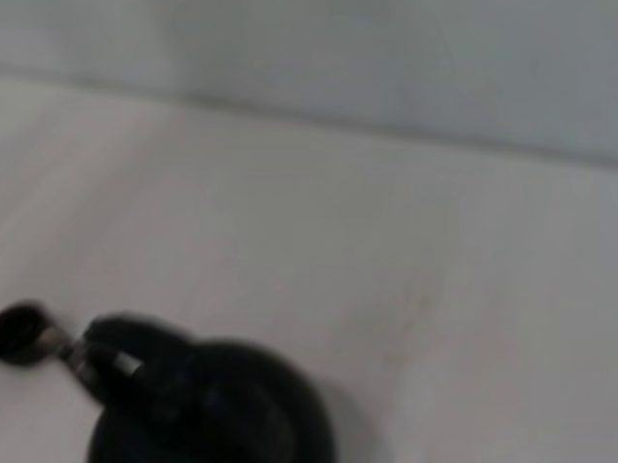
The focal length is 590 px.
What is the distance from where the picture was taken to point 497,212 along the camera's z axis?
1.531ft

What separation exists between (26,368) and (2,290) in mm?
100

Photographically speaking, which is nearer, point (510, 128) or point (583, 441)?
point (583, 441)

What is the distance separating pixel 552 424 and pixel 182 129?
0.464m

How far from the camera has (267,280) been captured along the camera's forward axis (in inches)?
18.46

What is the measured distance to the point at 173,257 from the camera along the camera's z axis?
1.673 feet

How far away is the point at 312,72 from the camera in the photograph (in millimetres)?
586

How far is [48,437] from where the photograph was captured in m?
0.418

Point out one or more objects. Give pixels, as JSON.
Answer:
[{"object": "teapot", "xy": [218, 412]}]

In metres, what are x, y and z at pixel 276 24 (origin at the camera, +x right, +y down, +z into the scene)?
(-0.031, -0.196, 0.562)

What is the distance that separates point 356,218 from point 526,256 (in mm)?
138

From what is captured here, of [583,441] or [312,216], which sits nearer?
[583,441]

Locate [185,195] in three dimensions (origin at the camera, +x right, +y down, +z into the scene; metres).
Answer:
(-0.117, -0.034, 0.564)

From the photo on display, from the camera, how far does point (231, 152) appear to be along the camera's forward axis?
595 mm

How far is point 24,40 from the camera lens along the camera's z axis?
31.19 inches

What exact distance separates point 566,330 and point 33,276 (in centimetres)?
43.9

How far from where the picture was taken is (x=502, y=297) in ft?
1.352
